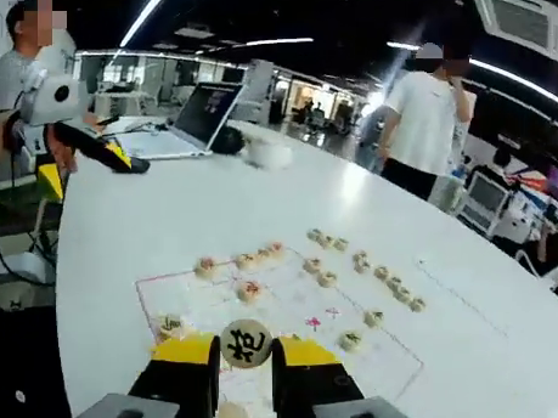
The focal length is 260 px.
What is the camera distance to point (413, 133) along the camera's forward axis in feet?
4.68

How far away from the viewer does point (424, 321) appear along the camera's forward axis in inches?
12.60

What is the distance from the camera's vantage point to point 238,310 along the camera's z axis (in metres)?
0.27

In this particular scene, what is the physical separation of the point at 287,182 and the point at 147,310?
551 millimetres

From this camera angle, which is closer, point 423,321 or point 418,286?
point 423,321

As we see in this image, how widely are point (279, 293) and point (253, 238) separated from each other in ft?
0.42

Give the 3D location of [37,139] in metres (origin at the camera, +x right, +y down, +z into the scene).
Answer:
(-0.272, -0.086, 0.188)

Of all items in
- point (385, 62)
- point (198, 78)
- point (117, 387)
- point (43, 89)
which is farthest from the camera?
point (198, 78)

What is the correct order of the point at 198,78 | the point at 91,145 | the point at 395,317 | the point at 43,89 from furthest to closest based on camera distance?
the point at 198,78 → the point at 395,317 → the point at 91,145 → the point at 43,89

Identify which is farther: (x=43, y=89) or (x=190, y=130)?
(x=190, y=130)

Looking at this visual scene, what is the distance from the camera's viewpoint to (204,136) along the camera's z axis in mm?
784

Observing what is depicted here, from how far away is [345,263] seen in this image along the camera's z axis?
0.42 meters

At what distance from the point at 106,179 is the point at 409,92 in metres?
1.70

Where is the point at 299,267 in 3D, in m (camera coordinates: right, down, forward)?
(0.032, 0.088, 0.377)

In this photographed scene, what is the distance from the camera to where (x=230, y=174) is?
0.69 metres

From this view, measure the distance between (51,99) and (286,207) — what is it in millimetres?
487

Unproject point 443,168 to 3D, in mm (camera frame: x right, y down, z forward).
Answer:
(1100, -274, 1445)

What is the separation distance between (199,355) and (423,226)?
0.77 metres

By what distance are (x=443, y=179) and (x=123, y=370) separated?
11.701 ft

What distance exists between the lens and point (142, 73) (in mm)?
5051

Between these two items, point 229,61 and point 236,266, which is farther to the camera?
point 229,61

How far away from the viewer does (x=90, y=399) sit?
0.12 meters

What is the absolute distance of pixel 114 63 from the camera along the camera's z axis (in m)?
4.65
